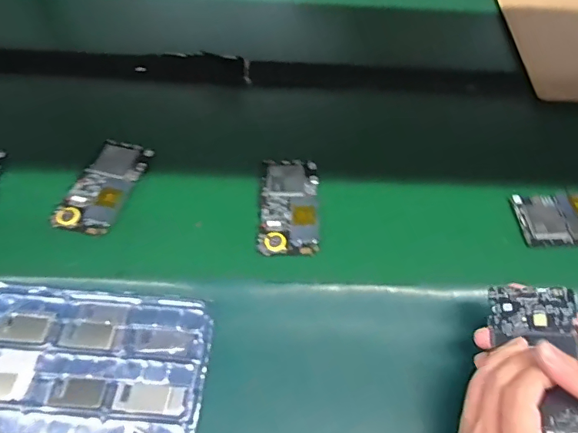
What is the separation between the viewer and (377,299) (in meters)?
0.459

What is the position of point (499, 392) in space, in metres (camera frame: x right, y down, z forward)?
(0.149, 0.123, 0.339)

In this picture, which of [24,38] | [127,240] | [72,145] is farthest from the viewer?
[24,38]

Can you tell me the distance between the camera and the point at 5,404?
41.9 centimetres

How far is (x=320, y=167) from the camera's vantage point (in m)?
0.681

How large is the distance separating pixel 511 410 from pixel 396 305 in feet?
0.472

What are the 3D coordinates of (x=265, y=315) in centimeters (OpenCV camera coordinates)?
(-2.1, 9.1, 45.9)

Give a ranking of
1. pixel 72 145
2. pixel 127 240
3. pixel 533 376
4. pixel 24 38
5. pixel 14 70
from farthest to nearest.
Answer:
pixel 24 38
pixel 14 70
pixel 72 145
pixel 127 240
pixel 533 376

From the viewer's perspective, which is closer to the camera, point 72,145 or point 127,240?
point 127,240

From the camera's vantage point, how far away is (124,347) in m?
0.440

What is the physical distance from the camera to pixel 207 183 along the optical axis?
0.548 m

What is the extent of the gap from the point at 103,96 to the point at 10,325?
1.000 feet

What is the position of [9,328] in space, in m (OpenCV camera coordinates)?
(-0.247, 0.097, 0.448)

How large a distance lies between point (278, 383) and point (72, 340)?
18.7cm

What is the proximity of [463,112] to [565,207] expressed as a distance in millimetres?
186

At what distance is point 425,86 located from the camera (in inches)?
25.01

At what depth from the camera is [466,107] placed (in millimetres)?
633

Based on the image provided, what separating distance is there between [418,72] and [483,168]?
16.2 centimetres

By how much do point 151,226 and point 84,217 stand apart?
0.075 meters

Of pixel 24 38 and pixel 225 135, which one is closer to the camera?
pixel 225 135

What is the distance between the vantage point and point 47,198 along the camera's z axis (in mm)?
547

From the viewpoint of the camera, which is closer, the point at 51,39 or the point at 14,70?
the point at 14,70

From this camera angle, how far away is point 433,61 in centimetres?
78.2
